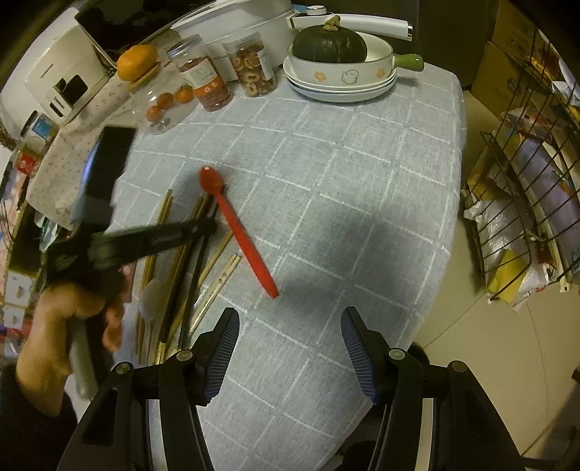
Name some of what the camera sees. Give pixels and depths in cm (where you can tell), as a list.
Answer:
- squash (330, 43)
- spoon (239, 232): 23.5 cm

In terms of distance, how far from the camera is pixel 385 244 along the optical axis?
20.5cm

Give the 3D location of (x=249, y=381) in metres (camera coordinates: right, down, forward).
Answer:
(-0.043, 0.128, 0.197)

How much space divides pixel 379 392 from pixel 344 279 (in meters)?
0.150

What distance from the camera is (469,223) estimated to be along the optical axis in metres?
0.415

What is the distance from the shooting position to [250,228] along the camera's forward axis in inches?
9.45

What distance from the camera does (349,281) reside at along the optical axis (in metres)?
0.204

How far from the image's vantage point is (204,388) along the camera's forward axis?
2.48 inches

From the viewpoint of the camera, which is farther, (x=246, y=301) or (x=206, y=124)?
(x=206, y=124)

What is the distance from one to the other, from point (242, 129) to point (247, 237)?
0.579ft

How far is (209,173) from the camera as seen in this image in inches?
9.63

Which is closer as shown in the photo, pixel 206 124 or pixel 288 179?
pixel 288 179

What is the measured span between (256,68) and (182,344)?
1.299 ft

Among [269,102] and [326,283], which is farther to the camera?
[269,102]

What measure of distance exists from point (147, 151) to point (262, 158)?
0.876 ft

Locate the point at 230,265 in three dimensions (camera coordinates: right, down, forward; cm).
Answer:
(-6.5, 1.2, 23.2)

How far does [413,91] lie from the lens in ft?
0.798

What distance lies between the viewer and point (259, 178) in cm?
25.5
